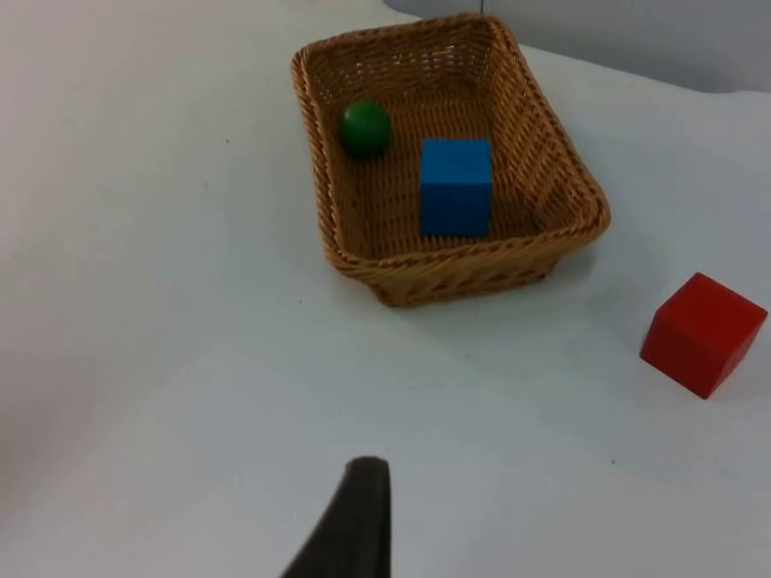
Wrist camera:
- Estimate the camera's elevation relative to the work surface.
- It's 15.6 inches up.
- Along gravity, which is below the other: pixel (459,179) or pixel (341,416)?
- It's pixel (341,416).
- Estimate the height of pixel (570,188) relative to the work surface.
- It's 2.4 inches up.
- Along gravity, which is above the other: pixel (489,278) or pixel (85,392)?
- Pixel (489,278) is higher.
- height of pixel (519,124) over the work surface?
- Its height is 1.7 inches.
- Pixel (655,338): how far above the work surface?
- Its height is 1.0 inches.
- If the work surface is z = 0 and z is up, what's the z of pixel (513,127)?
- It's 1.5 inches up.
